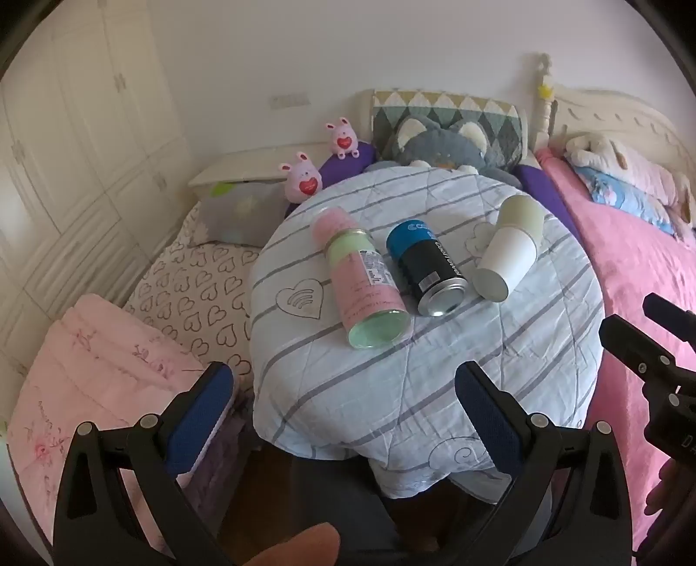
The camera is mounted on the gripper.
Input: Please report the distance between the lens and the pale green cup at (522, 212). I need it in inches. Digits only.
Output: 12.0
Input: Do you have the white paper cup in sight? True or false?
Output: true
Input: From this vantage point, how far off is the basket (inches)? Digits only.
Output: not visible
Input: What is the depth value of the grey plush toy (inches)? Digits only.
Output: 33.9
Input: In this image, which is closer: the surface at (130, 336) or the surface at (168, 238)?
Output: surface at (130, 336)
